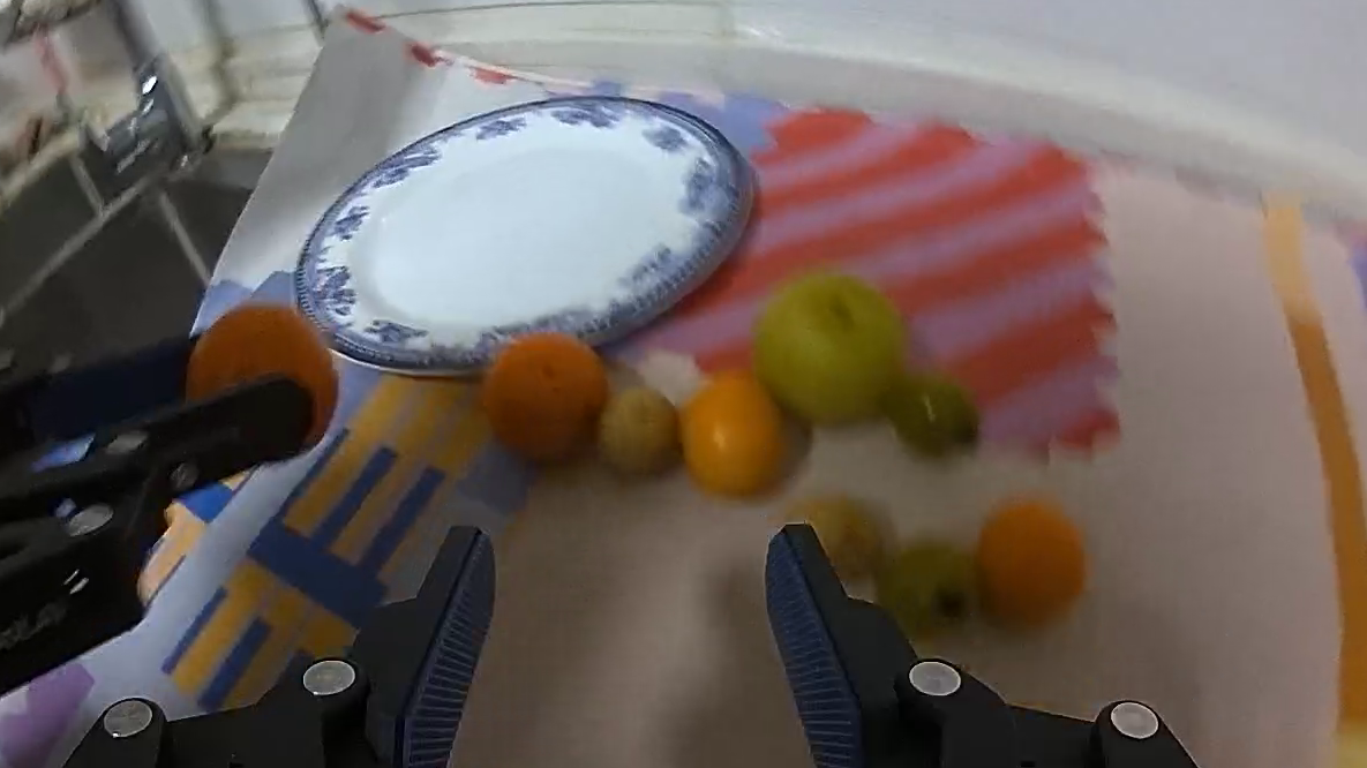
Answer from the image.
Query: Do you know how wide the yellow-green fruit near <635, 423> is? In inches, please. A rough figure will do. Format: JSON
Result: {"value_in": 1}
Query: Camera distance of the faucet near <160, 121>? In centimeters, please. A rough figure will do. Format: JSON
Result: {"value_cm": 51}
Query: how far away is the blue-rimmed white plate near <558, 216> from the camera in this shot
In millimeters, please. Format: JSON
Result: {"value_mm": 339}
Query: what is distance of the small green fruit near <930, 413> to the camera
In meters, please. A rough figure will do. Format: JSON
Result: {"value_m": 0.20}
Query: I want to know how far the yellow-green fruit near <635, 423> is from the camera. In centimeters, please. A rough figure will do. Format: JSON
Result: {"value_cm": 21}
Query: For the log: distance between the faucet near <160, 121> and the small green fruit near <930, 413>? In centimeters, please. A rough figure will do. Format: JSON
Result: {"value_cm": 64}
